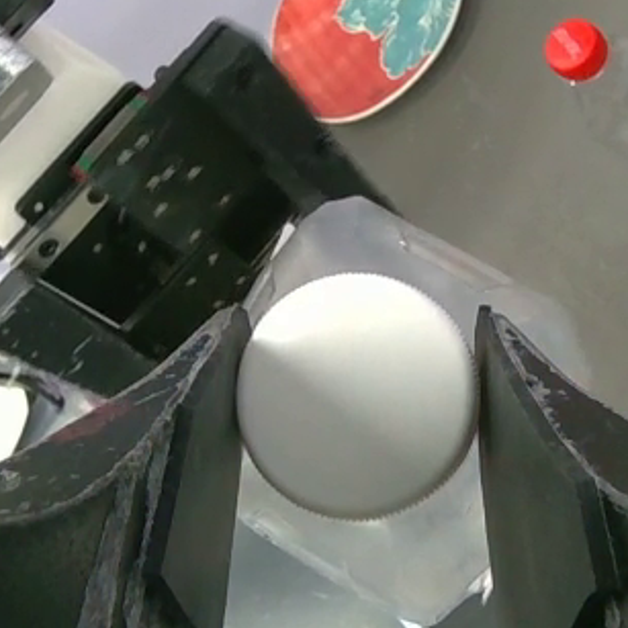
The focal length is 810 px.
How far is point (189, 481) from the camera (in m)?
0.094
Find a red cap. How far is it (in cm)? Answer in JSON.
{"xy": [575, 46], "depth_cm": 40.7}
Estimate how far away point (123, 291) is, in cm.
22.3
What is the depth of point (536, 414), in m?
0.097
